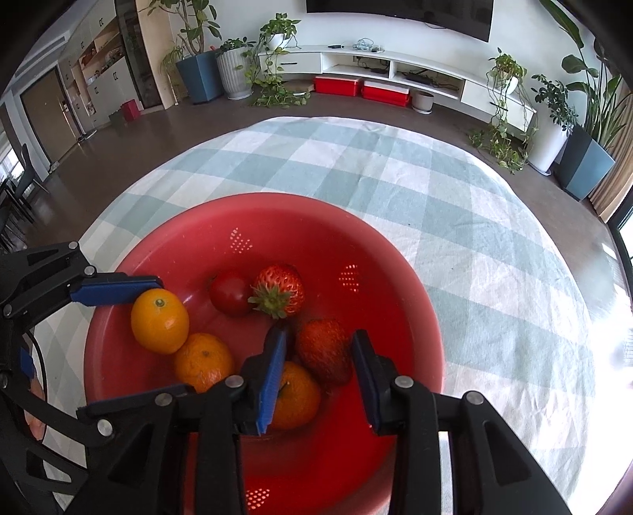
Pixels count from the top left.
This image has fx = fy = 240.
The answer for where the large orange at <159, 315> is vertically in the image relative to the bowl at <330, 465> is up.
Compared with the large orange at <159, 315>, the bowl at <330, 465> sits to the right in the photo.
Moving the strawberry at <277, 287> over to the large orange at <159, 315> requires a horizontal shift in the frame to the left.
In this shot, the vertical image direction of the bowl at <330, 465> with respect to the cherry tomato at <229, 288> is down.
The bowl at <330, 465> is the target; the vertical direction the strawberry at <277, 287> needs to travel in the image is down.
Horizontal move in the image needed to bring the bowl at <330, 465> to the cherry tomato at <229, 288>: left.
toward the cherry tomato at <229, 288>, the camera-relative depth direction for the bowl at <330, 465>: farther
